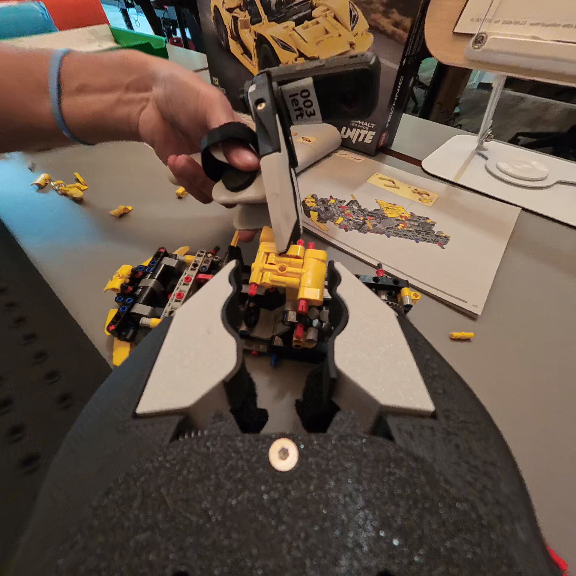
[request] What's the 3D distance the spot at pixel (356, 288) to the spot at pixel (53, 361) (centimetres)? Leave out the unit.
[reply] 20.6
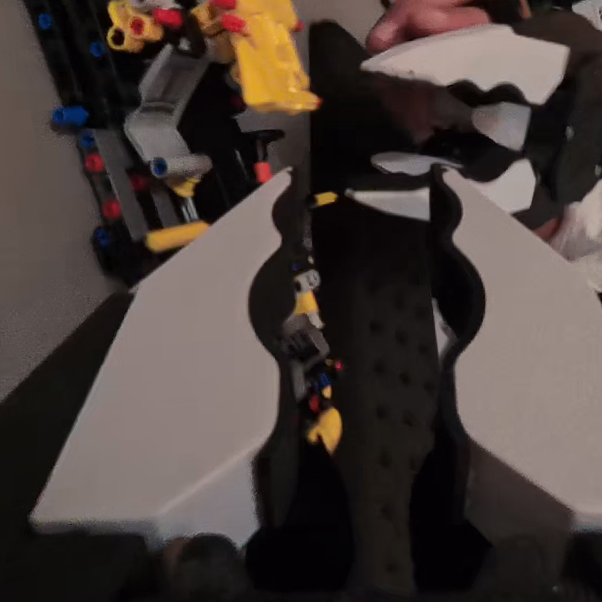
[request] What's the 3D distance the spot at pixel (258, 140) to the spot at pixel (357, 170) (centimetres)? Leave out the unit.
[reply] 14.3
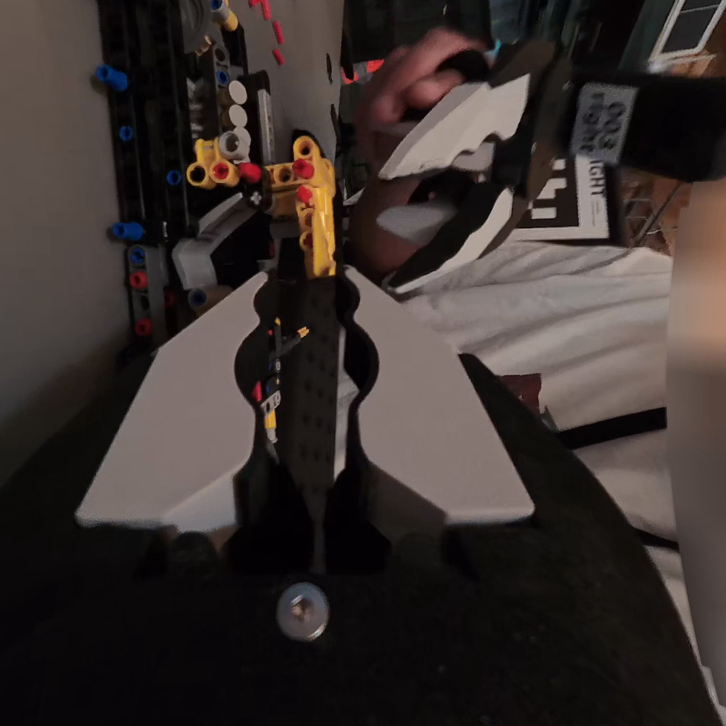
[request] What's the 3D distance the spot at pixel (51, 8) to the spot at pixel (174, 315) (centimetres)? Leave out the unit.
[reply] 9.8
